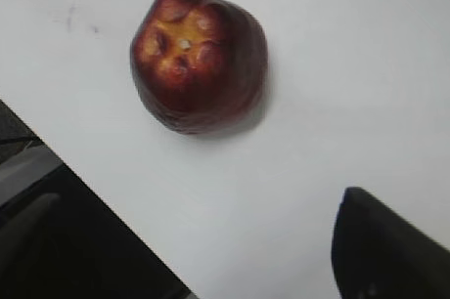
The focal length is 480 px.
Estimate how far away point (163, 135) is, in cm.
28.1
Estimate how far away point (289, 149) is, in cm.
26.4
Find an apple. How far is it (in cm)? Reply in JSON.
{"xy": [199, 48], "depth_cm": 20.3}
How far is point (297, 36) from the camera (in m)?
0.264
